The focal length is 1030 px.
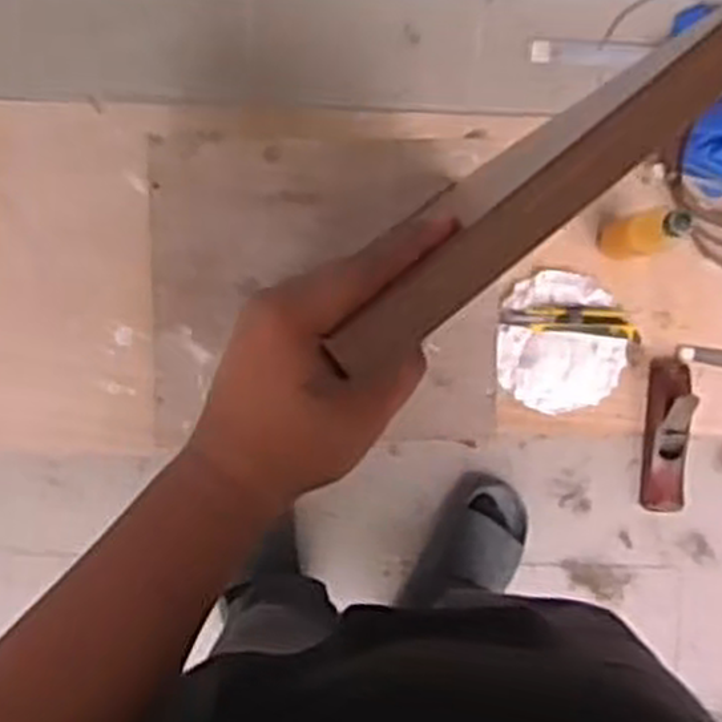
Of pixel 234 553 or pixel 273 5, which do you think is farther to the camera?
pixel 273 5

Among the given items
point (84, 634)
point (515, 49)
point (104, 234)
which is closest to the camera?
point (84, 634)

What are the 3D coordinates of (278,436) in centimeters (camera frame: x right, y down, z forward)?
(-3.4, 3.1, 42.2)

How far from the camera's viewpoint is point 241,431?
16.66 inches

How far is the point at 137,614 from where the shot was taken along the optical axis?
42.3 centimetres

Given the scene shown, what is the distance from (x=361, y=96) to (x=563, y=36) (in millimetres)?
259

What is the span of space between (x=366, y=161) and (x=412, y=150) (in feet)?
0.15

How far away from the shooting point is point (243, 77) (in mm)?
1333

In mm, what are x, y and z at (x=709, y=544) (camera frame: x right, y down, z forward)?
(442, 237, 1384)

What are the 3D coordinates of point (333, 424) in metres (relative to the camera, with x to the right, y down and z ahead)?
(-0.012, 0.026, 0.425)

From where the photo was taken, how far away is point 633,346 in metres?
1.37

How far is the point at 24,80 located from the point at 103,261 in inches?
10.98

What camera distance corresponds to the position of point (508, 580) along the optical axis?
51.82 inches

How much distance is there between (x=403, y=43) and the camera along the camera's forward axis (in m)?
1.34

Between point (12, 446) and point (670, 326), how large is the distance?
0.85 m

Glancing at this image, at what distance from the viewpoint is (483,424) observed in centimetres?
107.3

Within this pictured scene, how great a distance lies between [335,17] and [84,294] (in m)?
0.46

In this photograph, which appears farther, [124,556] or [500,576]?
[500,576]

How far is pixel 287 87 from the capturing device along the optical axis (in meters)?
1.35

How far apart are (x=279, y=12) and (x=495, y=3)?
10.32 inches

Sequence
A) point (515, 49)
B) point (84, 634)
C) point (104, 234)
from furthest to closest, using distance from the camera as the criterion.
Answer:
1. point (515, 49)
2. point (104, 234)
3. point (84, 634)

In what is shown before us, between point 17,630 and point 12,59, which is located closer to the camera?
point 17,630

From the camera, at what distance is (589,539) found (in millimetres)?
1374
